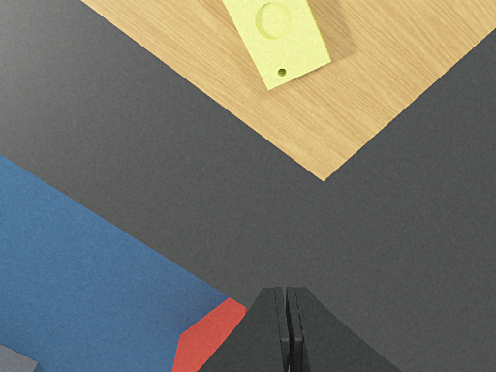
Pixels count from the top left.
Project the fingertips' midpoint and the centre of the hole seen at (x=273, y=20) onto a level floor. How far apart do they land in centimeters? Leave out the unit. 0.9
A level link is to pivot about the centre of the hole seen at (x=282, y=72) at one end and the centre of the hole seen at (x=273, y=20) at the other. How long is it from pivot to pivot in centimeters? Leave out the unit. 4.5
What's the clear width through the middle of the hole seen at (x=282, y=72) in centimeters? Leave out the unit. 0.8
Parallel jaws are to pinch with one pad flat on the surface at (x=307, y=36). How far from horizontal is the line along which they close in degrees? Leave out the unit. 90
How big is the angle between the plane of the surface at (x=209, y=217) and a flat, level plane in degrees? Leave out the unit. 0
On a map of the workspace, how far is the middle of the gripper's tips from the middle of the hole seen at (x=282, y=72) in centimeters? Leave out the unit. 3.8
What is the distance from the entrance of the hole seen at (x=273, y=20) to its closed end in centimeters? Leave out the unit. 0.4
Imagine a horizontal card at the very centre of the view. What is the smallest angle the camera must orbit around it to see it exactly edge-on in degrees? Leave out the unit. 55
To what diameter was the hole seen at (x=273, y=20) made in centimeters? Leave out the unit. 3.0
